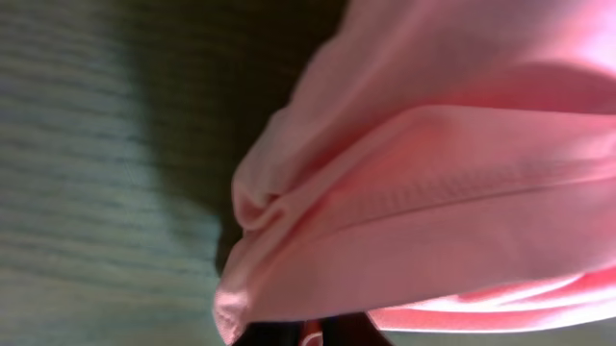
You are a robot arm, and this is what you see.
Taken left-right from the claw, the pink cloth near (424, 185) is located 3 centimetres to the right.
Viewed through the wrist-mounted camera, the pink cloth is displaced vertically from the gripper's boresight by 4 centimetres up.
